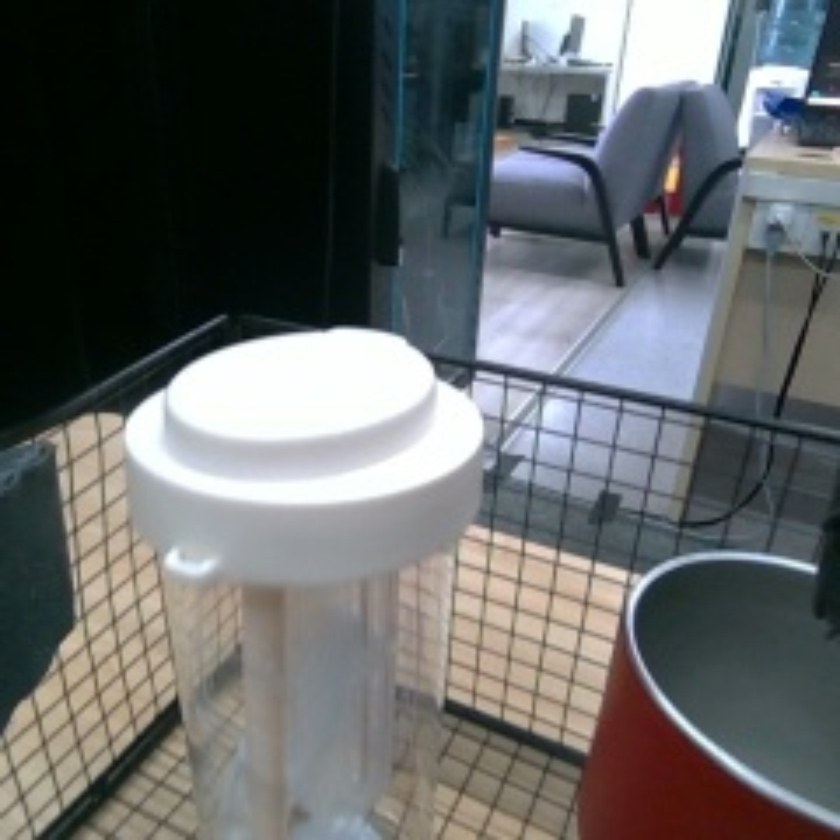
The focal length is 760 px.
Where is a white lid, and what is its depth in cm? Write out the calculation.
Position in the image: (302, 446)
Edge pixels: (131, 456), (477, 456)
Apparent size = 477 - 131 = 346 px
Physical size: about 7.2 cm
Distance from the camera = focal length * physical size / apparent size = 760 * 7.2 / 346 = 15.8 cm
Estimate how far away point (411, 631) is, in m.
0.172
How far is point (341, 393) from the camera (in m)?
0.165
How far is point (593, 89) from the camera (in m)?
4.650
